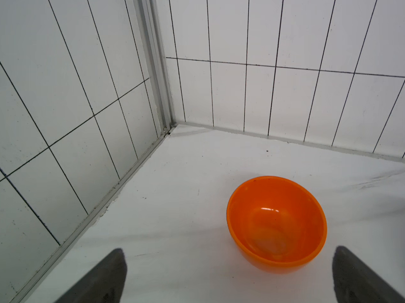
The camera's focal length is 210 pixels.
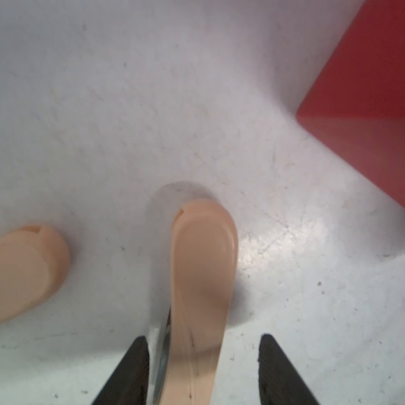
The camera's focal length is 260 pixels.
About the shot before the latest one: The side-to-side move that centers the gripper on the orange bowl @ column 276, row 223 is 8 cm right.
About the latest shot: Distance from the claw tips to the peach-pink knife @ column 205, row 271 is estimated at 3 cm.
